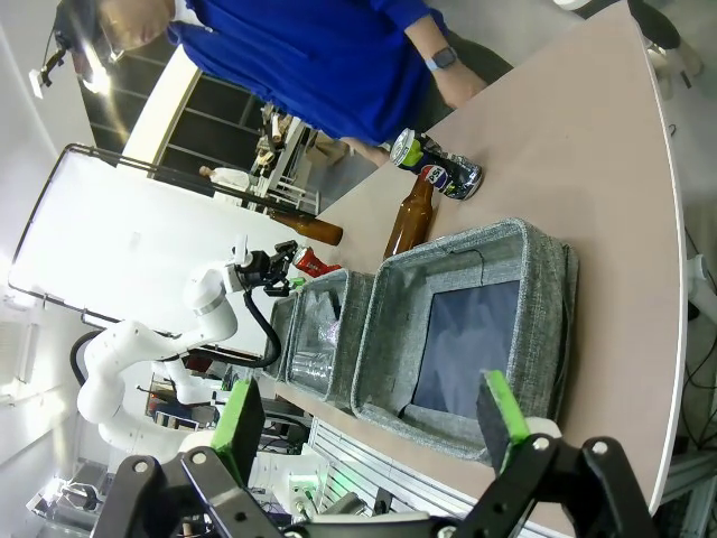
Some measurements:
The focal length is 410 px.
Question: Is the dark can seen at (x=437, y=168) or is pixel (x=314, y=183) the farther one from the camera?
Answer: Pixel (x=314, y=183)

Question: Is pixel (x=487, y=157) or is pixel (x=159, y=481) the farther one from the camera?
Answer: Pixel (x=487, y=157)

Question: Is pixel (x=510, y=126) or is pixel (x=571, y=252) the farther one from the camera?
Answer: Pixel (x=510, y=126)

Question: Is pixel (x=103, y=167) or is pixel (x=66, y=122) the farther one from the camera?
Answer: Pixel (x=66, y=122)

